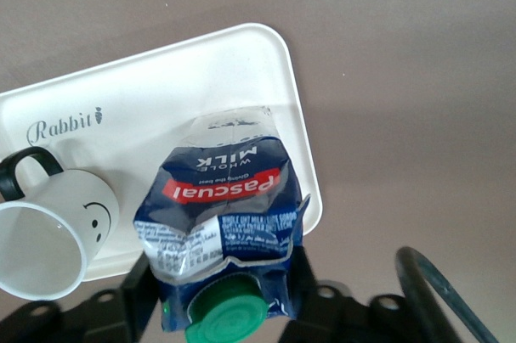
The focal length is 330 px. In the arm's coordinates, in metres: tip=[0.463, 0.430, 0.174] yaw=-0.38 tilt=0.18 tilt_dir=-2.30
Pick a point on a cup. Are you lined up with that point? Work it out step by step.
Cup: at (36, 241)
Where the gripper would land: (224, 260)
Offset right in the picture ≈ -0.203 m
Offset up in the picture ≈ -0.081 m, ignoring height (the point only appears above the landing spot because of the viewpoint)
Picture right, in the arm's axes = (cos(yaw), sin(yaw)) = (cos(-0.38), sin(-0.38)) = (0.929, -0.371)
Picture up, in the arm's axes = (-sin(yaw), cos(yaw)) = (0.371, 0.929)
Move = offset right × picture right + offset up × picture up = -0.203 × (0.929, -0.371) + (-0.081) × (0.371, 0.929) = (-0.219, 0.000) m
New position = tip + move = (0.463, 0.430) + (-0.219, 0.000) = (0.244, 0.430) m
Length of the move = √((-0.219)² + 0.000²) = 0.219 m
Lined up (within 0.02 m)? 0.219 ≥ 0.02, so no
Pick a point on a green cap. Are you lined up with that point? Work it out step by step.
Green cap: at (228, 311)
Where the gripper would land: (224, 260)
Offset right in the picture ≈ 0.008 m
Offset up in the picture ≈ 0.013 m, ignoring height (the point only appears below the landing spot because of the viewpoint)
Picture right, in the arm's axes = (cos(yaw), sin(yaw)) = (cos(-0.38), sin(-0.38)) = (0.929, -0.371)
Picture up, in the arm's axes = (-sin(yaw), cos(yaw)) = (0.371, 0.929)
Move = offset right × picture right + offset up × picture up = 0.008 × (0.929, -0.371) + 0.013 × (0.371, 0.929) = (0.012, 0.009) m
New position = tip + move = (0.463, 0.430) + (0.012, 0.009) = (0.475, 0.439) m
Length of the move = √(0.012² + 0.009²) = 0.015 m
Lined up (within 0.02 m)? 0.015 < 0.02, so yes
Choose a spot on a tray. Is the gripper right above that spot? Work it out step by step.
Tray: at (112, 118)
Where the gripper would land: (224, 260)
Offset right in the picture ≈ -0.129 m
Offset up in the picture ≈ 0.035 m
Picture right, in the arm's axes = (cos(yaw), sin(yaw)) = (cos(-0.38), sin(-0.38)) = (0.929, -0.371)
Picture up, in the arm's axes = (-sin(yaw), cos(yaw)) = (0.371, 0.929)
Move = offset right × picture right + offset up × picture up = -0.129 × (0.929, -0.371) + 0.035 × (0.371, 0.929) = (-0.107, 0.080) m
New position = tip + move = (0.463, 0.430) + (-0.107, 0.080) = (0.356, 0.510) m
Length of the move = √((-0.107)² + 0.080²) = 0.134 m
Lined up (within 0.02 m)? 0.134 ≥ 0.02, so no
